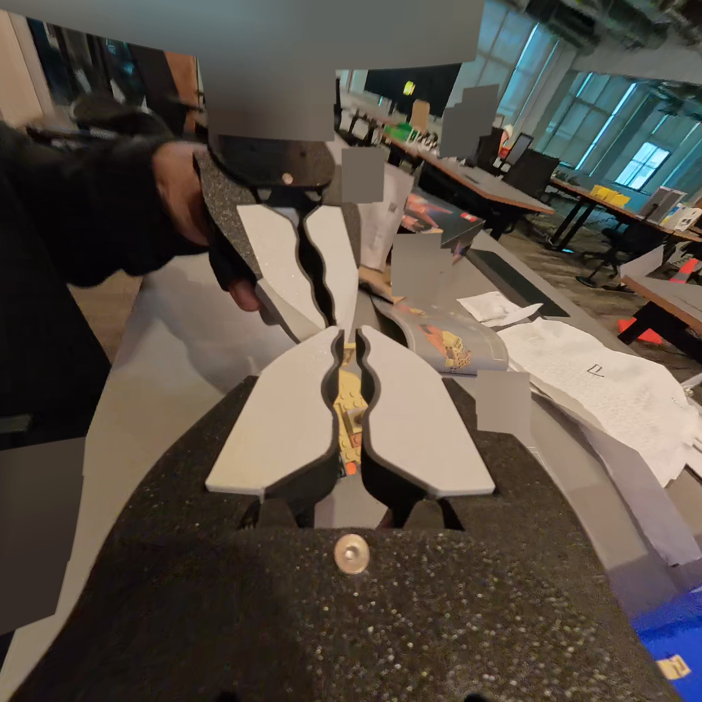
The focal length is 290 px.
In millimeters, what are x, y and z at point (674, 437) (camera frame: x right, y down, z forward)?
(344, 92, 313)

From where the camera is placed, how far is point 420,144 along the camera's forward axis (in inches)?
124.78

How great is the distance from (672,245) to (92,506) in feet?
17.59

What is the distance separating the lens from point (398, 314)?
0.37 m

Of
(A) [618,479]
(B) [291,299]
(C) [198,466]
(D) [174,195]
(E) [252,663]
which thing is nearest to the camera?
(E) [252,663]

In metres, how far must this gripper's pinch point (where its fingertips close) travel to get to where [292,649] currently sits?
0.12

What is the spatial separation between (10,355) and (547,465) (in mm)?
416

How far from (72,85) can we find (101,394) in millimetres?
2123

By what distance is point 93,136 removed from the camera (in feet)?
1.39

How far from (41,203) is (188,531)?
0.929 ft

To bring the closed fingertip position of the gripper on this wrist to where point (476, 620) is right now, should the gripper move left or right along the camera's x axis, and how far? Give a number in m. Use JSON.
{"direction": "right", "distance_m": 0.018}

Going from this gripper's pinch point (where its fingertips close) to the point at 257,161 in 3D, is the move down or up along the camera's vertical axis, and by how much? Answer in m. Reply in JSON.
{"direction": "up", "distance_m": 0.092}

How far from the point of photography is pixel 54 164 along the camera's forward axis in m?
0.21

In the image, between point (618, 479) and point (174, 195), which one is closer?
point (174, 195)

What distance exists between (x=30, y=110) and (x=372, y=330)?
13.176 feet

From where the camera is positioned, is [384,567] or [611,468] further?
[611,468]

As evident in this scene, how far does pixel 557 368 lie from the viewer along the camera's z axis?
36.3 centimetres

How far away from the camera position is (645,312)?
4.544 ft

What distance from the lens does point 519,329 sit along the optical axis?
42.8cm

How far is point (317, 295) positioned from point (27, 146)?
0.25 meters

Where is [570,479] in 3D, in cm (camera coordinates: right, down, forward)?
(20.8, 12.2, 27.9)

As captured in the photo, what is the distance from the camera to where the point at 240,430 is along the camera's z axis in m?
0.08

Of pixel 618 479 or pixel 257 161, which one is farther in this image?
pixel 618 479

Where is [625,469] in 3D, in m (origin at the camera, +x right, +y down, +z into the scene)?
(0.265, 0.114, 0.284)

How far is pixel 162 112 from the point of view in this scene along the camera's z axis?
65.10 inches

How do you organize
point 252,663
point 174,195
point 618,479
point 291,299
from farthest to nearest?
point 618,479 > point 174,195 > point 291,299 > point 252,663

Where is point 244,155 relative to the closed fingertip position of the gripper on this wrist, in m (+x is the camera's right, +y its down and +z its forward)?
(-0.056, -0.094, 0.011)
